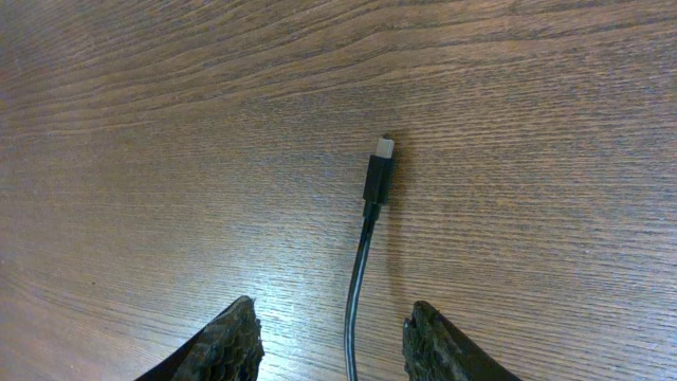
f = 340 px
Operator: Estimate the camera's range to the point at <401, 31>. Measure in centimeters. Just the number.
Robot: 12.5
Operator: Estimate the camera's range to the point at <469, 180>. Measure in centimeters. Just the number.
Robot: 12.5
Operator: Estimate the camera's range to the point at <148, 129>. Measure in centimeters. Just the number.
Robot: 21.1
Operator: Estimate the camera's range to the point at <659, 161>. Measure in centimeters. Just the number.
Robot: 9.8
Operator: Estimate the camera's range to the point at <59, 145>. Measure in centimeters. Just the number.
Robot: 27.4
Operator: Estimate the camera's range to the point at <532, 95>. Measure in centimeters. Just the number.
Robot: 11.0
